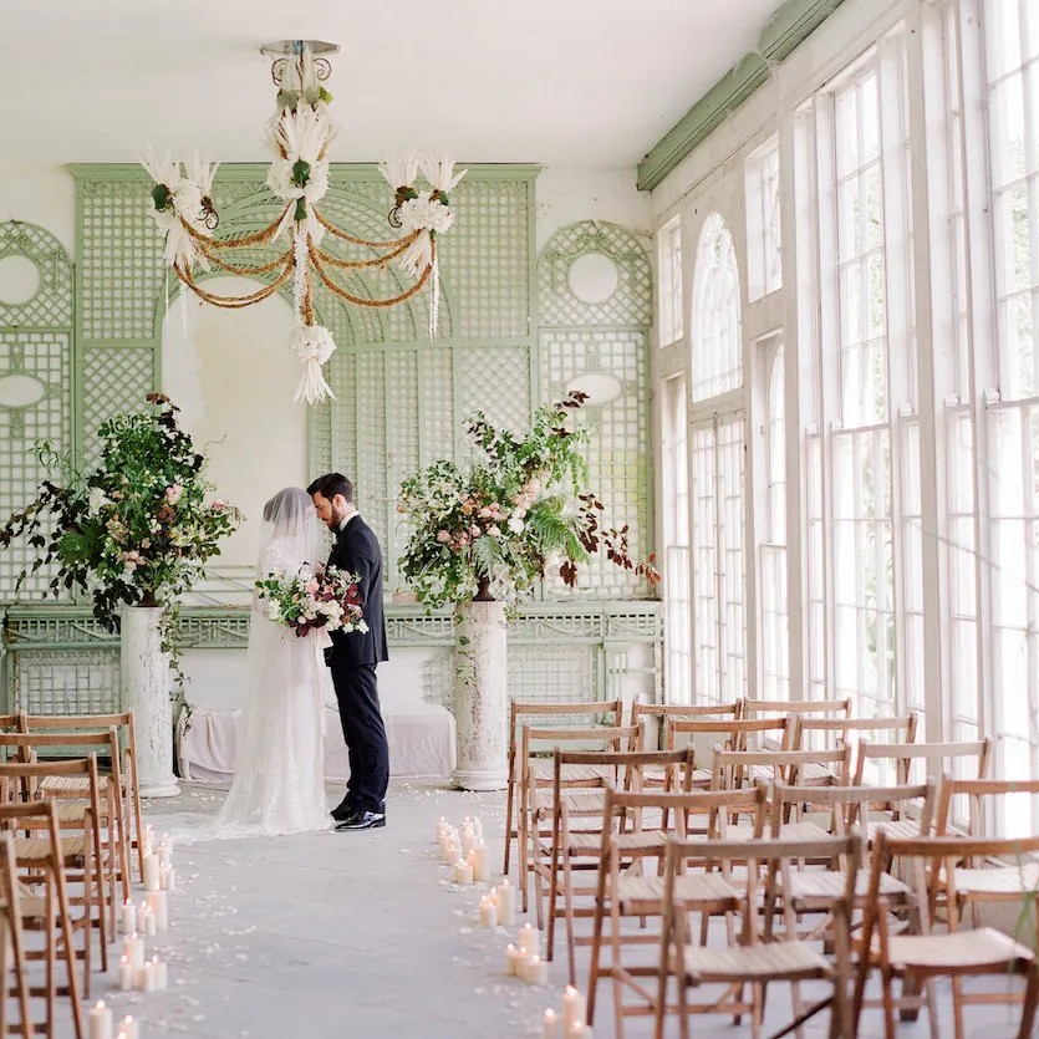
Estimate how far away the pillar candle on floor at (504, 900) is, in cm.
562.9
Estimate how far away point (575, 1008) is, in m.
4.01
